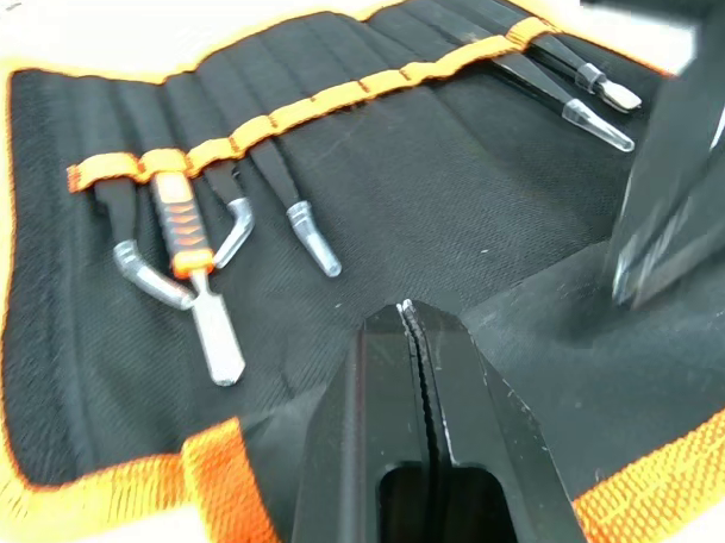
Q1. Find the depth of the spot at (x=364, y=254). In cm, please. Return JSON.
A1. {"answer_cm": 12.2}

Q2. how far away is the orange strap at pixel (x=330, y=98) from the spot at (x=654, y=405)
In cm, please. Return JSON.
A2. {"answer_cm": 13.3}

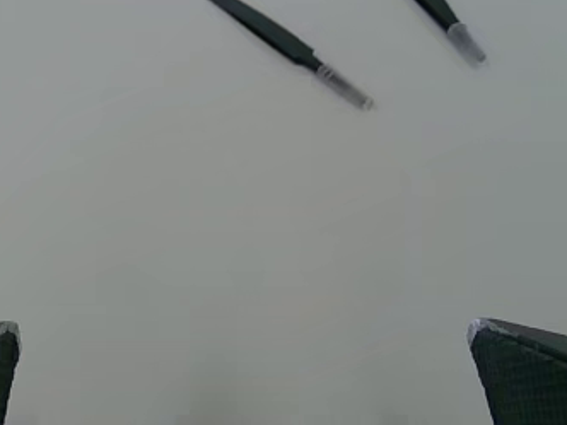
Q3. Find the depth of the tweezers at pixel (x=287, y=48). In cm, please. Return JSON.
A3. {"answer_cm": 24.3}

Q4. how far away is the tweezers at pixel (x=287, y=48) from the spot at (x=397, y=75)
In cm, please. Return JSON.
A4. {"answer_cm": 3.9}

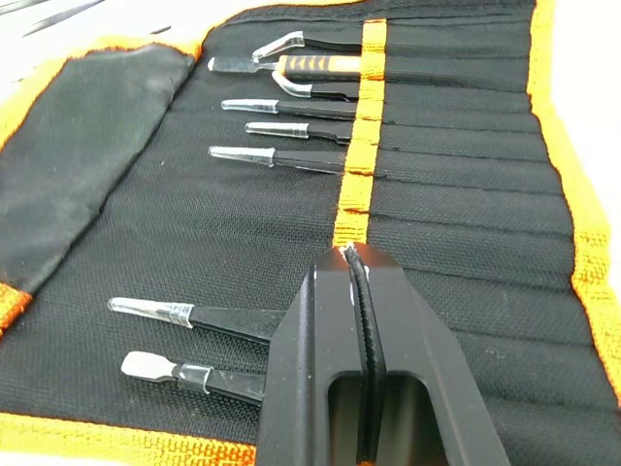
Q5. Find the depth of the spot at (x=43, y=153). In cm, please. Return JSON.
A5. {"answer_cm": 14.7}

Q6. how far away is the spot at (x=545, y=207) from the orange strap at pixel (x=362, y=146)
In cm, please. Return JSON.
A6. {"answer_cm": 6.5}

